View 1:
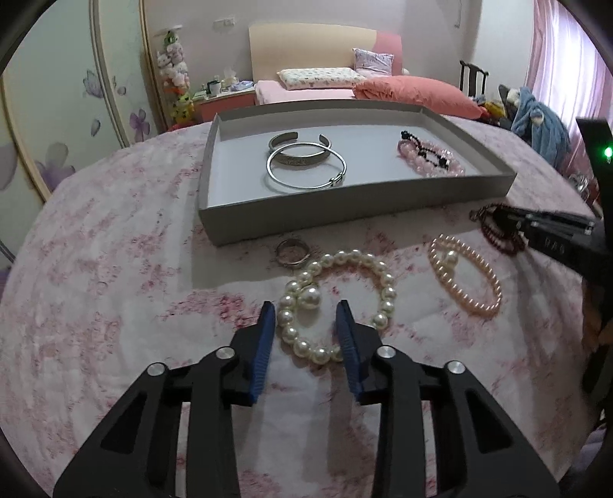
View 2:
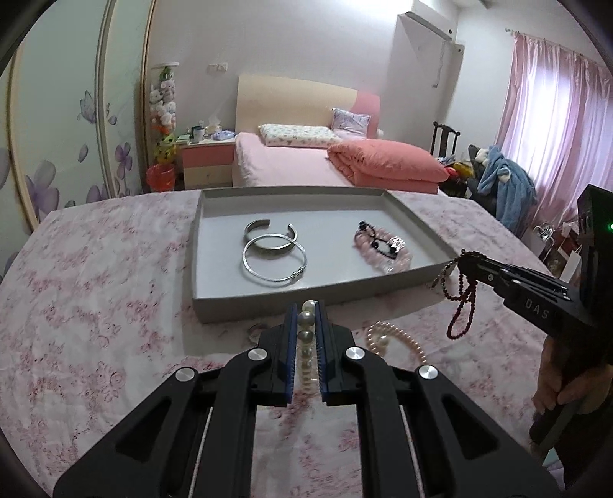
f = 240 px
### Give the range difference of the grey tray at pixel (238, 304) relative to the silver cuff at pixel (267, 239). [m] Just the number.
-0.115

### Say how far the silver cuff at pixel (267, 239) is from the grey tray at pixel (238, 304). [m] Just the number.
0.129

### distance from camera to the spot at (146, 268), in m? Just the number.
0.227

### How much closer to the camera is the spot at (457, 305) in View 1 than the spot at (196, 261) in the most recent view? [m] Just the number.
0.096

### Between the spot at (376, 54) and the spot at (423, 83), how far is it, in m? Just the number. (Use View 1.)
1.026

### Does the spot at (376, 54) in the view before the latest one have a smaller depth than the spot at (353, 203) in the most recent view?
no

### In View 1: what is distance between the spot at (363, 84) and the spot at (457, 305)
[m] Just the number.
1.566

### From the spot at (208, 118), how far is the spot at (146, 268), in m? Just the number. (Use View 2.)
2.098

